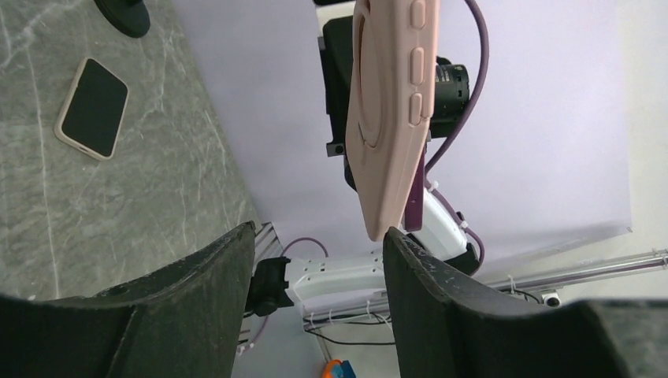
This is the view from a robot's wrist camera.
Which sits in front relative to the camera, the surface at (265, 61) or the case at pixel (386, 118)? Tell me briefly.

Going with the case at pixel (386, 118).

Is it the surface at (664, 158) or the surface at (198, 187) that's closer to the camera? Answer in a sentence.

The surface at (198, 187) is closer to the camera.

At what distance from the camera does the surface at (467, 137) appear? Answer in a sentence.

I'd estimate 791 mm.

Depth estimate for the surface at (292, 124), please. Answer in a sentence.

The camera is 816 mm from the surface at (292, 124).

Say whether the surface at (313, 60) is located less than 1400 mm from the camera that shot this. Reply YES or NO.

YES

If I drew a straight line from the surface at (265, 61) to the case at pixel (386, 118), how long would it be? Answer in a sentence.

I get 748 mm.

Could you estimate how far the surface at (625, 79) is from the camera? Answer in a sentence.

The camera is 735 mm from the surface at (625, 79).

